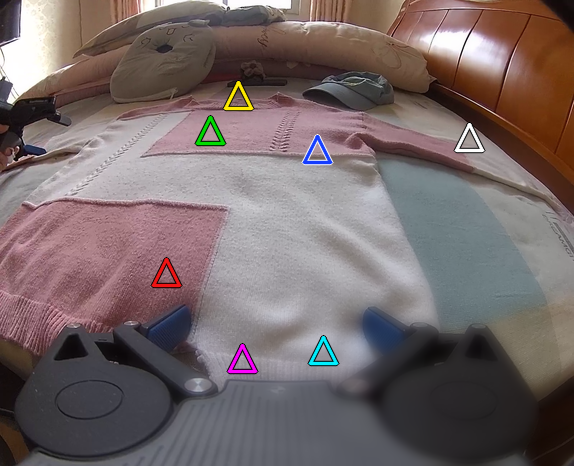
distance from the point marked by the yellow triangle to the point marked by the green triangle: 0.251m
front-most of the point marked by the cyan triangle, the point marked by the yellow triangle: the point marked by the cyan triangle
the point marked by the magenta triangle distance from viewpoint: 0.130m
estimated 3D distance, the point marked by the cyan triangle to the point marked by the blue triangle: 0.240m
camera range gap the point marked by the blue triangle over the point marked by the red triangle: 0.134m
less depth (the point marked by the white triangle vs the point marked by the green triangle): the point marked by the green triangle
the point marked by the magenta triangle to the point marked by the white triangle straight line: 0.640m
